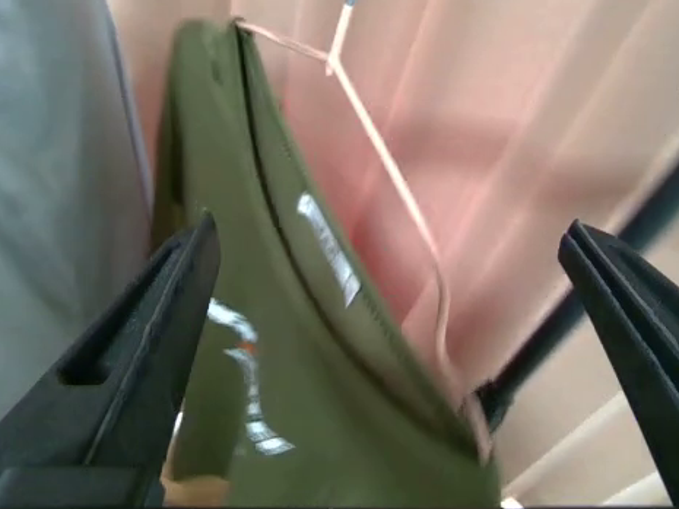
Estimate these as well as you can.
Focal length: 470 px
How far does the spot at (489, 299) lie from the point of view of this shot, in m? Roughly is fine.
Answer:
0.69 m from the camera.
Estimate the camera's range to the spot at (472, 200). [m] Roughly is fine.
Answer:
That's 0.56 m.
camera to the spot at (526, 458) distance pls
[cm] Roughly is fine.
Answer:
Roughly 87 cm.
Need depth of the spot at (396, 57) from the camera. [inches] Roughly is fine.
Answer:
The depth is 18 in.
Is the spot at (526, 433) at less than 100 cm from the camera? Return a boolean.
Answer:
true
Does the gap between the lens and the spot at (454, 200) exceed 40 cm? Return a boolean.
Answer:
true
